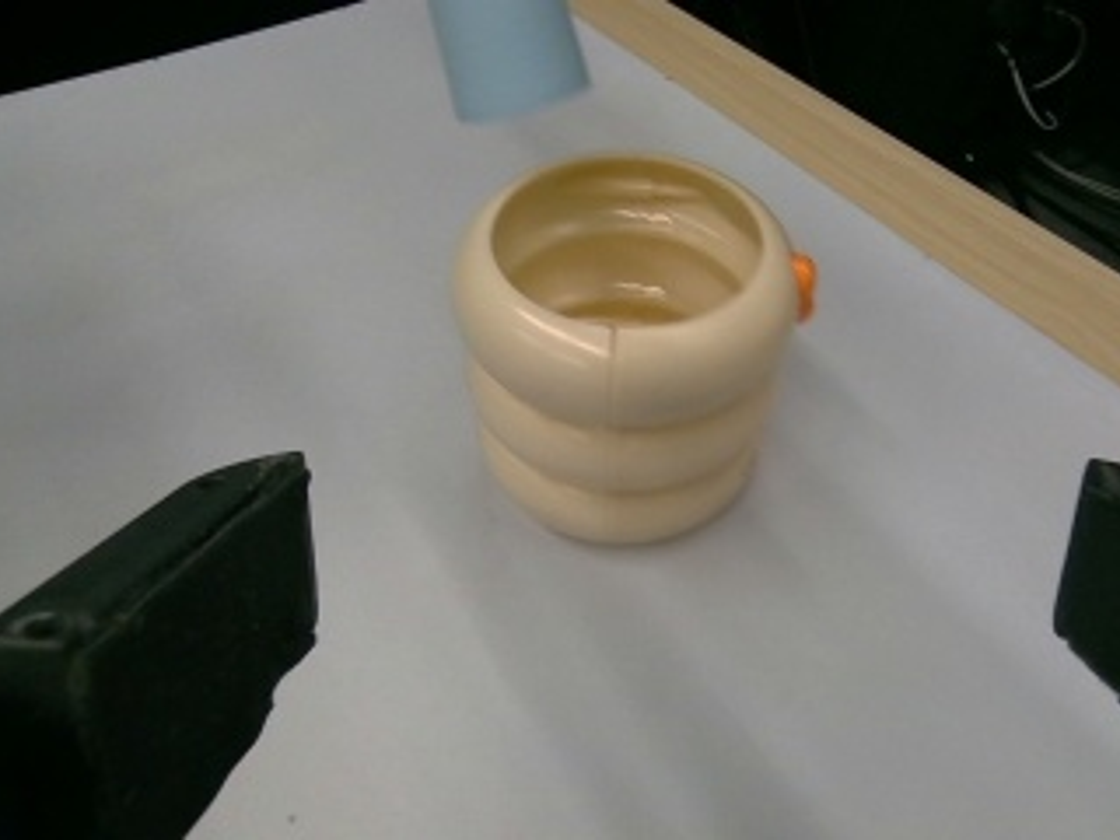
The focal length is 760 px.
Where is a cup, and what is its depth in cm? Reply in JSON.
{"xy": [624, 344], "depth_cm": 19.3}
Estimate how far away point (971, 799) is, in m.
0.216
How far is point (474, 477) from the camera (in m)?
0.283
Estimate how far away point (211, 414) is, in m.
0.301
